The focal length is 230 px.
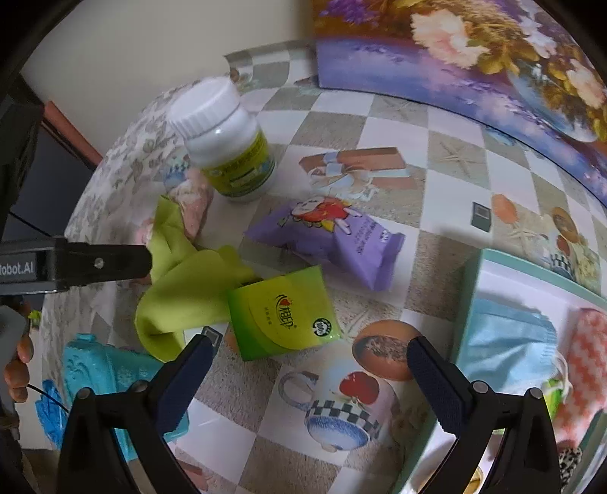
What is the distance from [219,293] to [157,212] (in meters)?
0.09

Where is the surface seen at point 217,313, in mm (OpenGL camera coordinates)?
(-64, -32, -155)

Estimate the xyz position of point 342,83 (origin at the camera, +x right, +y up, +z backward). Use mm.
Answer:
(42, 226, -218)

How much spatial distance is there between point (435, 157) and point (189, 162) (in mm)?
267

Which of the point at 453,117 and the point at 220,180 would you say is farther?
the point at 453,117

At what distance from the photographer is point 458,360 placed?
0.10 meters

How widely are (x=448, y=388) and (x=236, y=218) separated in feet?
0.62

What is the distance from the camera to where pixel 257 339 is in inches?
5.26

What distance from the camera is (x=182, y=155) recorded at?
0.798 feet

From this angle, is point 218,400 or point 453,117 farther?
point 453,117

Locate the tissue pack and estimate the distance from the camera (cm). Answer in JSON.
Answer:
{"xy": [282, 311], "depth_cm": 13.5}

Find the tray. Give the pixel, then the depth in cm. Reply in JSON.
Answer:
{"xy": [470, 274], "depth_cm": 12.4}

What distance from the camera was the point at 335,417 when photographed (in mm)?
131

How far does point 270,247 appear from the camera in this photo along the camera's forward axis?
0.18 m

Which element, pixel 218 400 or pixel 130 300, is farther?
pixel 130 300

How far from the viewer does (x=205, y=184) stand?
0.582ft

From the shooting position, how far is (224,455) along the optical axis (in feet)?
0.43

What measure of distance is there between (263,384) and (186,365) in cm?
8.4

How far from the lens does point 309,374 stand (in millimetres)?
144
